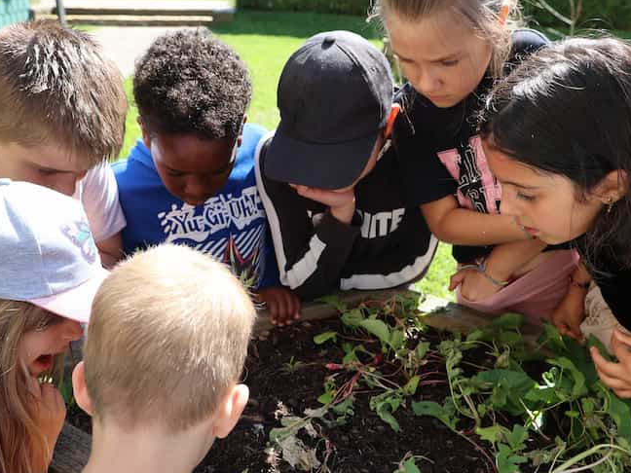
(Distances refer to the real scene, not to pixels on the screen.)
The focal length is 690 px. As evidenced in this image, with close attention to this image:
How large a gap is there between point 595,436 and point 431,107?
1.00 meters

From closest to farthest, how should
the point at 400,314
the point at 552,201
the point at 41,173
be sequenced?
the point at 552,201 → the point at 41,173 → the point at 400,314

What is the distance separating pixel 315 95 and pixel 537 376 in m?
1.04

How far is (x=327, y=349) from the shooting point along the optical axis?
7.04 feet

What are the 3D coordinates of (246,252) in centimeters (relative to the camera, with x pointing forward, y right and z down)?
(237, -23, 5)

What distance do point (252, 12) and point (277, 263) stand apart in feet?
44.2

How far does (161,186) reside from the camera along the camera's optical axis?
2.28 m

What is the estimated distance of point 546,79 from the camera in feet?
4.87

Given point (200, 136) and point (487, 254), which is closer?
point (200, 136)

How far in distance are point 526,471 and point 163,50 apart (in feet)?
5.04

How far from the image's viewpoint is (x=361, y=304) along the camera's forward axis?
225cm

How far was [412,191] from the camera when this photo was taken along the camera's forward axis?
6.79 ft

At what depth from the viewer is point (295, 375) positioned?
204cm

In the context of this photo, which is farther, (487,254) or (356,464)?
(487,254)

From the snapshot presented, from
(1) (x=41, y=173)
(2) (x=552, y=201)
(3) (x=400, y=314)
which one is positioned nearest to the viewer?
(2) (x=552, y=201)

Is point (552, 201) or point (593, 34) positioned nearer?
point (552, 201)

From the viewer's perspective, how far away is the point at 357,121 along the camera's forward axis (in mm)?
1880

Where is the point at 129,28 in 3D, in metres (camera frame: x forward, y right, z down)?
(12.07, -3.16, -3.54)

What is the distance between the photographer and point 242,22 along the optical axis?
13.3 m

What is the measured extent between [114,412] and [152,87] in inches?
44.0

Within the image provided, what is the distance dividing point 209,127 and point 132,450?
103cm

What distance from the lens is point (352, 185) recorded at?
1974 mm

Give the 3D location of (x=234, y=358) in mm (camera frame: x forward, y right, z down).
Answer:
(1181, -137, 207)
